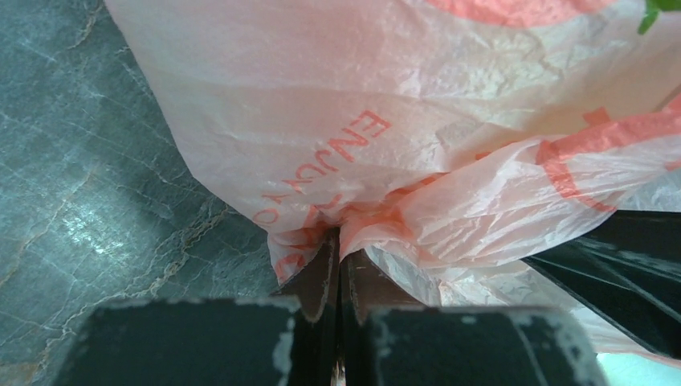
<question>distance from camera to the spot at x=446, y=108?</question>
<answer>around 11.8 cm</answer>
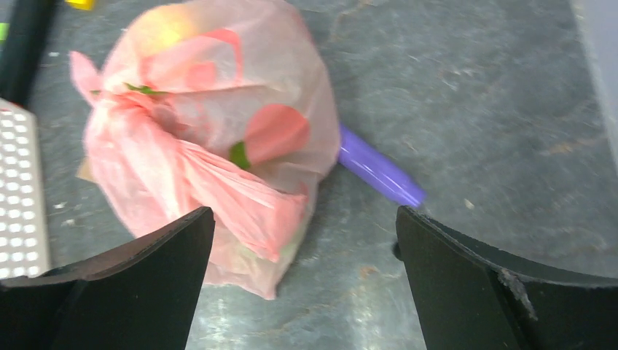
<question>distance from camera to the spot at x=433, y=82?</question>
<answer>around 34.9 cm</answer>
